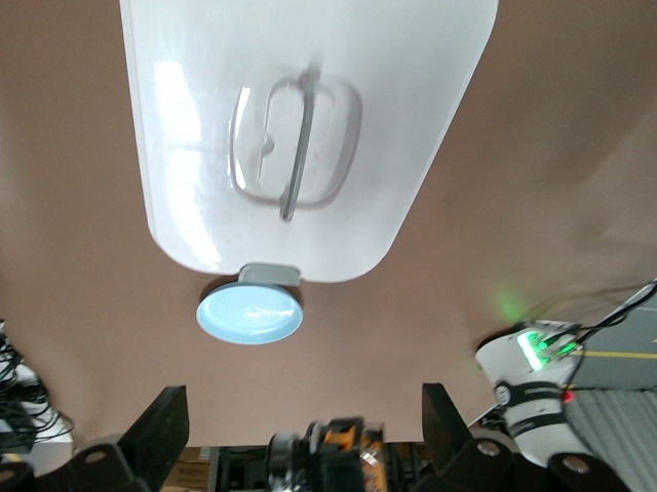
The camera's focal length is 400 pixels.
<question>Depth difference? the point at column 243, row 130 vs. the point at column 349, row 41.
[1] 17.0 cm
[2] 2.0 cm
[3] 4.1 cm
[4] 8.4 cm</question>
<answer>[3]</answer>
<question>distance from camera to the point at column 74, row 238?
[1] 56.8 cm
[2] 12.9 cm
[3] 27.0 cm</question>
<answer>[1]</answer>
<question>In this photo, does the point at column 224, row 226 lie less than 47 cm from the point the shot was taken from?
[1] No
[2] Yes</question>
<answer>[2]</answer>
